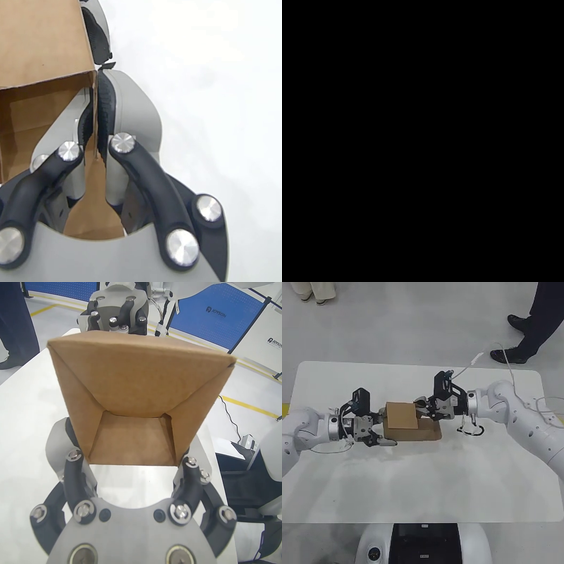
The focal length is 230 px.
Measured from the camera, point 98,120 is 11 cm away.
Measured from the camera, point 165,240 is 6 cm away.
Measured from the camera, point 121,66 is 35 cm away.
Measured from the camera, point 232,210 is 29 cm away.
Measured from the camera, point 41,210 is 7 cm away.
